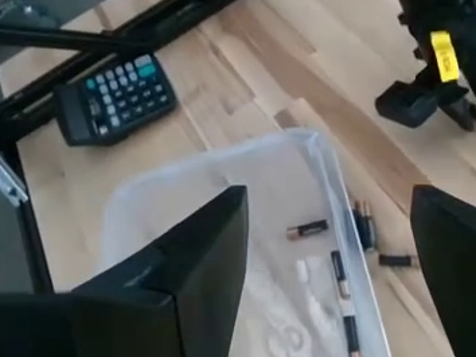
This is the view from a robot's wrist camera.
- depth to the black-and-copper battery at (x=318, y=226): 44.6 cm
